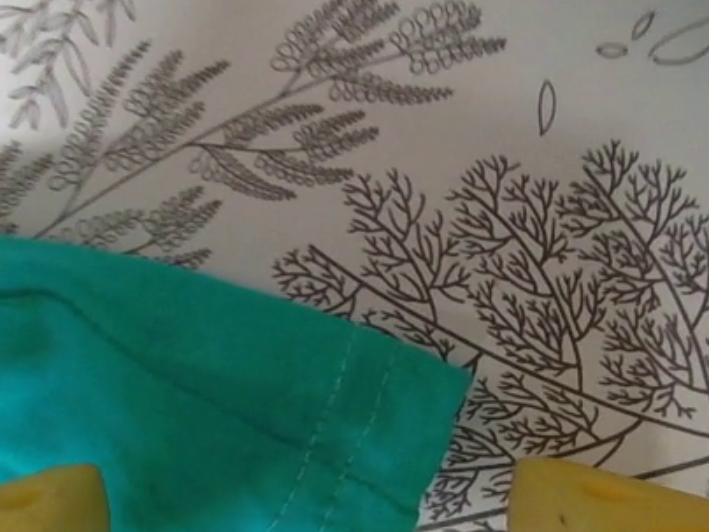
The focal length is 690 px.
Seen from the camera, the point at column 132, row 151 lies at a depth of 10.8 centimeters.
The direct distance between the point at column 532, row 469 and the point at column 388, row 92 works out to 5.6 centimeters.
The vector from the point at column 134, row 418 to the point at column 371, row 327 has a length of 3.9 centimeters.
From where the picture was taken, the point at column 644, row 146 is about 9.8 centimeters away.
